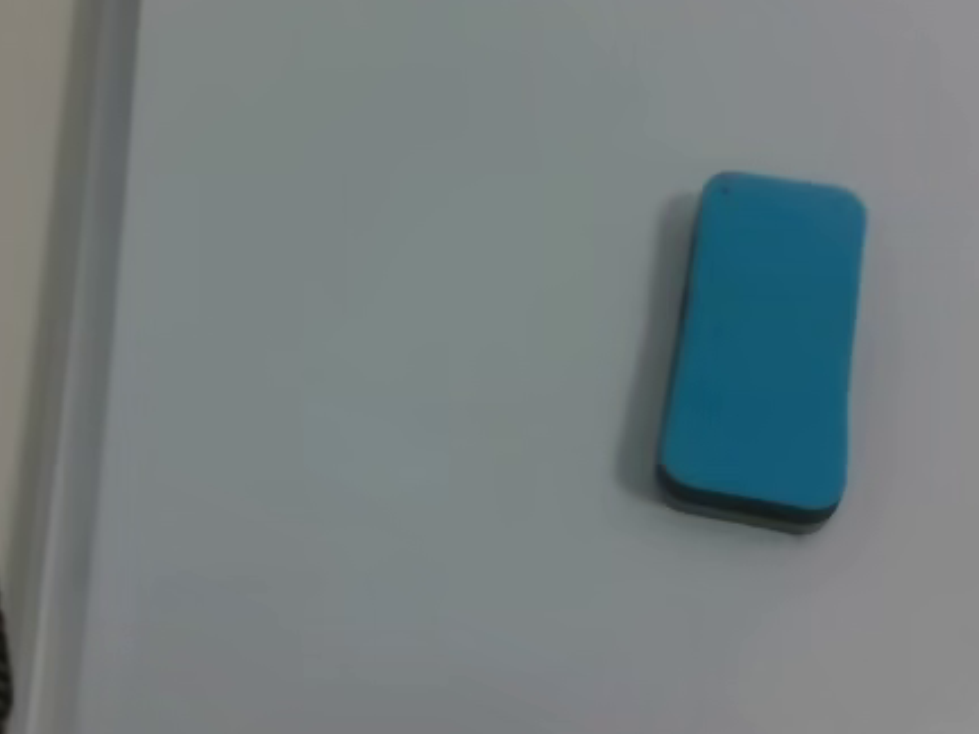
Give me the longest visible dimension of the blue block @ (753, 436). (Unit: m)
0.102m.

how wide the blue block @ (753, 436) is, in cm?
4.7cm.

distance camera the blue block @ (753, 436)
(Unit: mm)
377mm.

